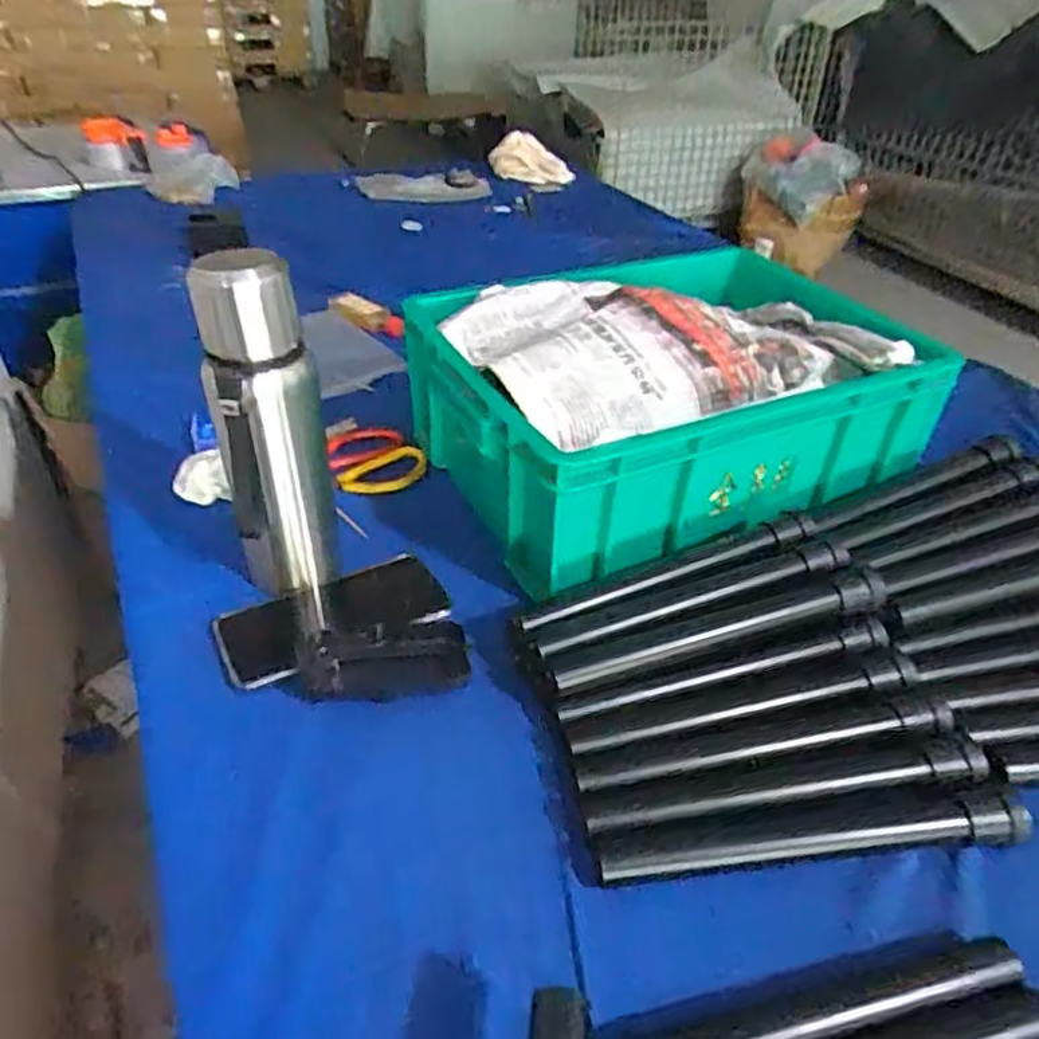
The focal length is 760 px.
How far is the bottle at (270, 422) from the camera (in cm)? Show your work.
Edges: (230, 249), (307, 590)
True size ≈ 23.9 cm
Apparent size = √((307 - 230)² + (590 - 249)²) = 350 px
Depth = focal length × true size / apparent size = 760 × 23.9 / 350 = 51.9 cm
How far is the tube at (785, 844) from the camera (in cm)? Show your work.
Edges: (595, 853), (1027, 809)
True size ≈ 24.5 cm
Apparent size = √((1027 - 595)² + (853 - 809)²) = 434 px
Depth = focal length × true size / apparent size = 760 × 24.5 / 434 = 42.9 cm
